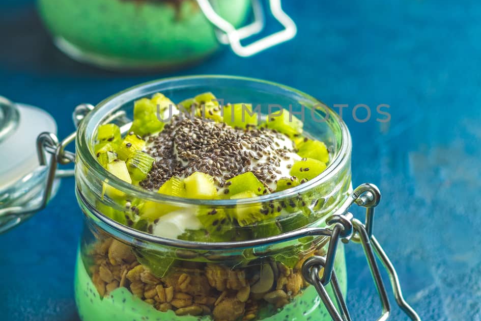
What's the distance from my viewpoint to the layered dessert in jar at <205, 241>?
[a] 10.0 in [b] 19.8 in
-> [b] 19.8 in
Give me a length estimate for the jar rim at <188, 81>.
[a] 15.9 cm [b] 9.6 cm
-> [b] 9.6 cm
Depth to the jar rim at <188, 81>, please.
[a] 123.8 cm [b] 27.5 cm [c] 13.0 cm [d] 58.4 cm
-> [d] 58.4 cm
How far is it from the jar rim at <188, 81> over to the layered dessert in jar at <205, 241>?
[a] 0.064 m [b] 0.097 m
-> [b] 0.097 m
